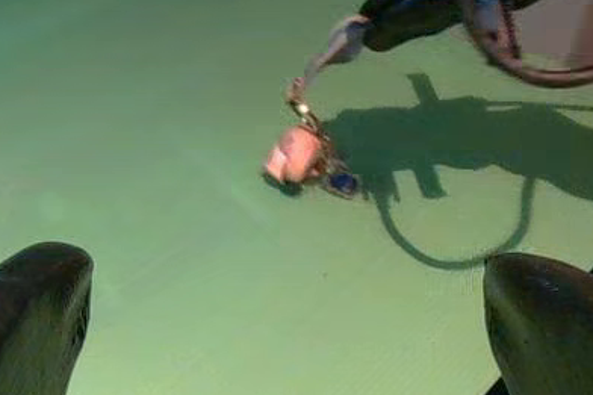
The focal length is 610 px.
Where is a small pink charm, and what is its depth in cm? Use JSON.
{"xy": [294, 158], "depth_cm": 36.9}
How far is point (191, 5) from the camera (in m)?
0.54
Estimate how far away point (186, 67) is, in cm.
47.0
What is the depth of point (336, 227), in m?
0.36
